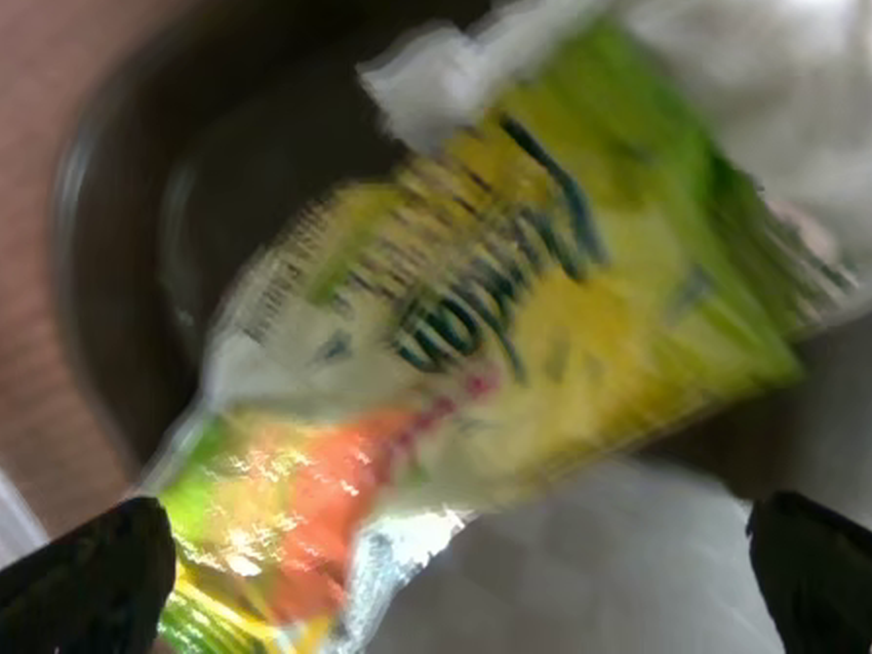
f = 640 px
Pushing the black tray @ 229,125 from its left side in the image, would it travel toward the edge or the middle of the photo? The middle.
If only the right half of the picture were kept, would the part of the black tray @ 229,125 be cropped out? Yes.
